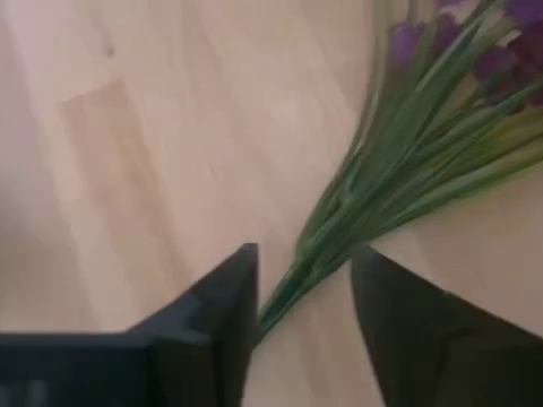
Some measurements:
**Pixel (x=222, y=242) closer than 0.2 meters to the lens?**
Yes

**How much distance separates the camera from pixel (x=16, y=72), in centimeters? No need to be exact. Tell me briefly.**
In camera coordinates, pixel (x=16, y=72) has a depth of 18 centimeters.

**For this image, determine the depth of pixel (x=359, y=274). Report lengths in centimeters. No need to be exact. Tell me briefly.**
The camera is separated from pixel (x=359, y=274) by 10 centimeters.

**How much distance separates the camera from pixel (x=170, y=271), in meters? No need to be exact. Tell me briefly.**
The z-distance from the camera to pixel (x=170, y=271) is 0.16 meters.

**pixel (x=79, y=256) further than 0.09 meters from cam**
Yes

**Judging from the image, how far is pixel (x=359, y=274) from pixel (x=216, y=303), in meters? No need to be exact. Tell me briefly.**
A straight line from pixel (x=359, y=274) to pixel (x=216, y=303) would be 0.04 meters long.

